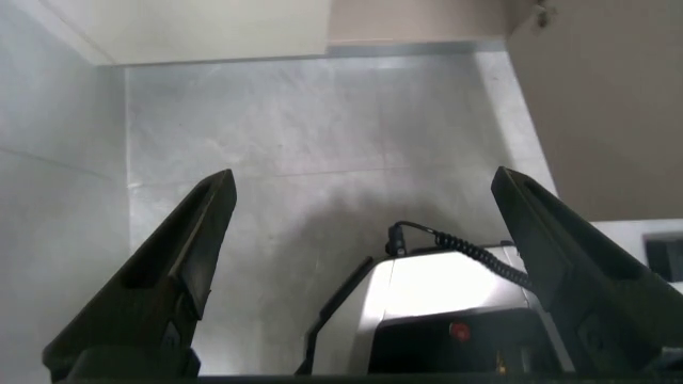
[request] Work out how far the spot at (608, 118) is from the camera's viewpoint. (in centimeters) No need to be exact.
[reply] 55
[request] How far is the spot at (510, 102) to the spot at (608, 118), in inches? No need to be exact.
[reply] 12
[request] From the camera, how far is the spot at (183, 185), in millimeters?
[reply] 765
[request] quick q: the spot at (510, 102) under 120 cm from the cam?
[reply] Yes
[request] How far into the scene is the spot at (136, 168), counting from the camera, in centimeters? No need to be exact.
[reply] 76
